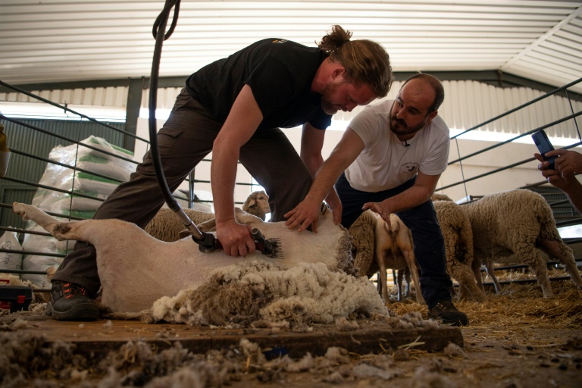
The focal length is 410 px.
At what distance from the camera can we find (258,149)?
94.7 inches

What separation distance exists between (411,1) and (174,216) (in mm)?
6217

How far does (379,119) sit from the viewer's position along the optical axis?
276 cm

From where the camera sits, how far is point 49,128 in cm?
1170

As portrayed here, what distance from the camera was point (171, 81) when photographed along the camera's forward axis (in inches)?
394

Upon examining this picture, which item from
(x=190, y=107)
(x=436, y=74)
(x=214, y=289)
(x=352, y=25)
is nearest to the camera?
(x=214, y=289)

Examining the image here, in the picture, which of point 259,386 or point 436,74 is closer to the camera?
point 259,386

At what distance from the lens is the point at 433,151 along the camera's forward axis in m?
2.79

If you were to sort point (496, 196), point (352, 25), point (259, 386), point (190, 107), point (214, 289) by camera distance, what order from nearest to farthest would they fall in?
point (259, 386) < point (214, 289) < point (190, 107) < point (496, 196) < point (352, 25)

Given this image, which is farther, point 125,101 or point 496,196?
point 125,101

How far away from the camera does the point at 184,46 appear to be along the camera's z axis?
28.6 feet

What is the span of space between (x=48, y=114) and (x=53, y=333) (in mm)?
10349

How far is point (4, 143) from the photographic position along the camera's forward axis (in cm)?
266

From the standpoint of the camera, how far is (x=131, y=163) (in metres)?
6.15

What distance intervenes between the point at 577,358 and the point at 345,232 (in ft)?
3.83

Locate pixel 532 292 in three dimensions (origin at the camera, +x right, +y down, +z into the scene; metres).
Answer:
(2.70, 1.10, 4.62)

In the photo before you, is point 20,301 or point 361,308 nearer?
point 361,308

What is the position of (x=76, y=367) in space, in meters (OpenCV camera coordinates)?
(-0.58, 0.47, 1.13)

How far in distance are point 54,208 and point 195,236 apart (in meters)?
4.65

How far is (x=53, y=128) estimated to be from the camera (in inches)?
465

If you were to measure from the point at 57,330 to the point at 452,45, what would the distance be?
33.4 feet

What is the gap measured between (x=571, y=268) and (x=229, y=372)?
14.1 ft

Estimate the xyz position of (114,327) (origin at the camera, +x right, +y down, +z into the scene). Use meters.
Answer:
(-0.67, 0.51, 1.57)
